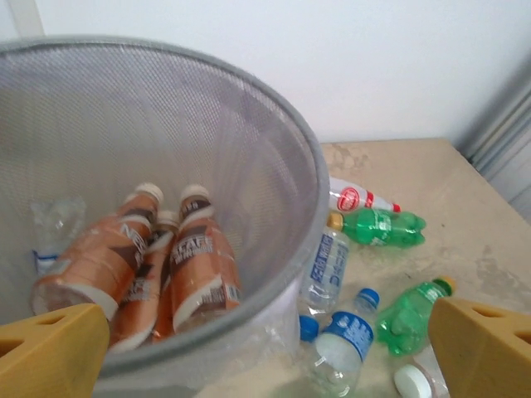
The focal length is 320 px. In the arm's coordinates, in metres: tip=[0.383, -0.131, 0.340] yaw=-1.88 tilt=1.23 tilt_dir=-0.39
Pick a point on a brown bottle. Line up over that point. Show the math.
Brown bottle: at (96, 269)
Going straight down, the gripper lands: below the picture
Gap right in the picture ≈ -0.093 m
Gap up in the picture ≈ 0.083 m
Picture right, in the arm's axes = (cos(yaw), sin(yaw)) = (cos(-1.88), sin(-1.88)) = (-0.304, -0.953)
Picture up, in the arm's axes = (-sin(yaw), cos(yaw)) = (0.953, -0.304)
Move = gap right × picture right + gap up × picture up = -0.093 × (-0.304, -0.953) + 0.083 × (0.953, -0.304) = (0.107, 0.063) m
Target = tip + move = (0.383, -0.131) + (0.107, 0.063) = (0.490, -0.068) m
Length of the move = √(0.107² + 0.063²) = 0.124 m
Lined up before the move (within 0.02 m)? 0.124 ≥ 0.02, so no
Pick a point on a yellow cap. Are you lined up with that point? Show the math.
Yellow cap: at (334, 221)
Going straight down, the gripper lands: below the picture
Gap right in the picture ≈ 0.176 m
Gap up in the picture ≈ 0.289 m
Picture right, in the arm's axes = (cos(yaw), sin(yaw)) = (cos(-1.88), sin(-1.88)) = (-0.304, -0.953)
Picture up, in the arm's axes = (-sin(yaw), cos(yaw)) = (0.953, -0.304)
Move = gap right × picture right + gap up × picture up = 0.176 × (-0.304, -0.953) + 0.289 × (0.953, -0.304) = (0.222, -0.256) m
Target = tip + move = (0.383, -0.131) + (0.222, -0.256) = (0.605, -0.387) m
Length of the move = √(0.222² + (-0.256)²) = 0.339 m
Lined up (within 0.02 m)? 0.339 ≥ 0.02, so no
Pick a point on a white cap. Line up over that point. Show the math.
White cap: at (411, 383)
Going straight down, the gripper lands: below the picture
Gap right in the picture ≈ 0.242 m
Gap up in the picture ≈ 0.065 m
Picture right, in the arm's axes = (cos(yaw), sin(yaw)) = (cos(-1.88), sin(-1.88)) = (-0.304, -0.953)
Picture up, in the arm's axes = (-sin(yaw), cos(yaw)) = (0.953, -0.304)
Move = gap right × picture right + gap up × picture up = 0.242 × (-0.304, -0.953) + 0.065 × (0.953, -0.304) = (-0.012, -0.250) m
Target = tip + move = (0.383, -0.131) + (-0.012, -0.250) = (0.371, -0.381) m
Length of the move = √((-0.012)² + (-0.250)²) = 0.250 m
Lined up before the move (within 0.02 m)? 0.250 ≥ 0.02, so no
